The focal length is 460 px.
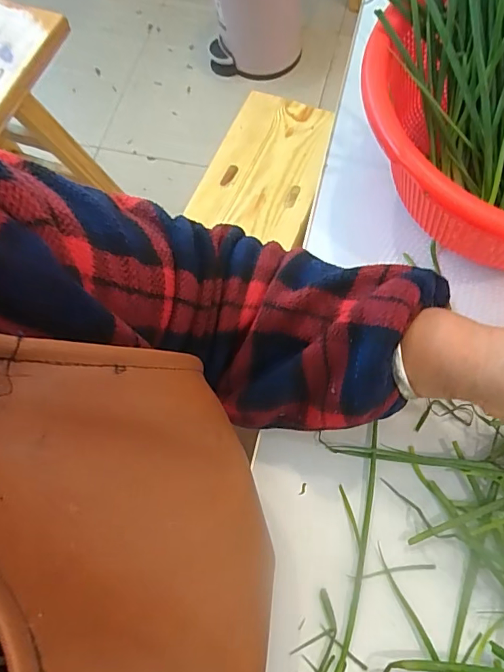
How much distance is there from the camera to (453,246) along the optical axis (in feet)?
1.22

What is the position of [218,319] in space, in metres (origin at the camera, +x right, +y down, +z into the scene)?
(-0.020, -0.010, 0.322)

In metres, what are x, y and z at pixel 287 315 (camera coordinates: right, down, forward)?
(0.025, -0.012, 0.300)

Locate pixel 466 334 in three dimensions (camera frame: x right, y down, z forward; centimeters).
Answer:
(12.5, 0.0, 25.2)

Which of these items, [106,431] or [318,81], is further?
[318,81]

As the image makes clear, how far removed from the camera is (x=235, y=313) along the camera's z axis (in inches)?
12.60

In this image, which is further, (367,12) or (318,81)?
(318,81)

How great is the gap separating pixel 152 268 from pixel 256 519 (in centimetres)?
16.7

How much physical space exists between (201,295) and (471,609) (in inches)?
11.44

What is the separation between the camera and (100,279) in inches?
10.32

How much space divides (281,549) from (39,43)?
1062 millimetres

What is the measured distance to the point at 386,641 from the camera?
294 mm

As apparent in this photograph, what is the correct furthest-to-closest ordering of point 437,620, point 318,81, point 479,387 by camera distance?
point 318,81, point 437,620, point 479,387

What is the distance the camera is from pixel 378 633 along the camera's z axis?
0.30 m

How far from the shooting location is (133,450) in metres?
0.22

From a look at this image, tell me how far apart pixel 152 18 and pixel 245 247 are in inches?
63.01

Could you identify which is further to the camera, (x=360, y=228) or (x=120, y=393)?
(x=360, y=228)

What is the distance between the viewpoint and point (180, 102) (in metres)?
1.50

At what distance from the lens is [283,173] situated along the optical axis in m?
0.79

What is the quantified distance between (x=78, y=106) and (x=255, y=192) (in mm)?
1041

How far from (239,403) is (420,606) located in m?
0.19

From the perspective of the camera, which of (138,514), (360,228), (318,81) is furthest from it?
(318,81)

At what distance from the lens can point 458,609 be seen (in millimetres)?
295
